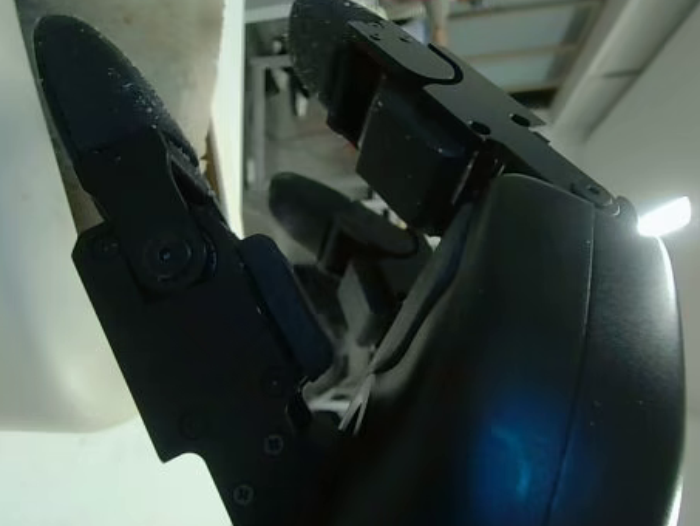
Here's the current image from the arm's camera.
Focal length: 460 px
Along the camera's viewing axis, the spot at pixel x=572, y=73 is 12.3 ft out.
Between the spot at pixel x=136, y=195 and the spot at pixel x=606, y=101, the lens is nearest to the spot at pixel x=136, y=195.
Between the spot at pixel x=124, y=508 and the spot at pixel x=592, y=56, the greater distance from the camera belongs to the spot at pixel x=592, y=56.
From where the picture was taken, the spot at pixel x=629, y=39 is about 10.4 ft away.
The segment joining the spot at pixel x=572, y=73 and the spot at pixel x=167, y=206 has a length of 14.3 ft.
